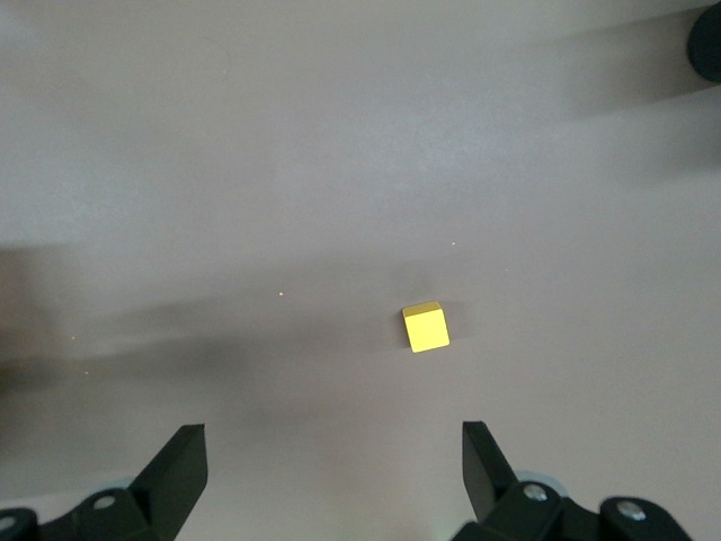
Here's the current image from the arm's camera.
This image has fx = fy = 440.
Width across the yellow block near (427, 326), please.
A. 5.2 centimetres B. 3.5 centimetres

A

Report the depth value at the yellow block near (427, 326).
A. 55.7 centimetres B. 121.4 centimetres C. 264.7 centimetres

A

